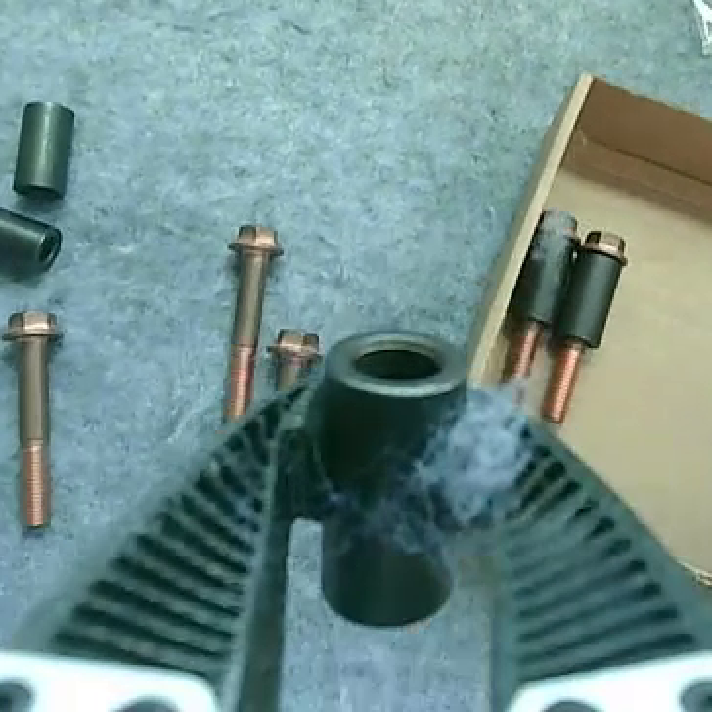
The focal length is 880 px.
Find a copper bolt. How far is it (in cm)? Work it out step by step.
Pixel: (34, 329)
Edge pixels: (31, 311), (31, 527)
Size in the image = 527 - 311 = 216 px
Actual size ≈ 7.3 cm
Distance from the camera = focal length * actual size / size in the image = 880 * 7.3 / 216 = 29.7 cm
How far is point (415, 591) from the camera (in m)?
0.112
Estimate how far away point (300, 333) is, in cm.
32.0
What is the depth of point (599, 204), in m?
0.359
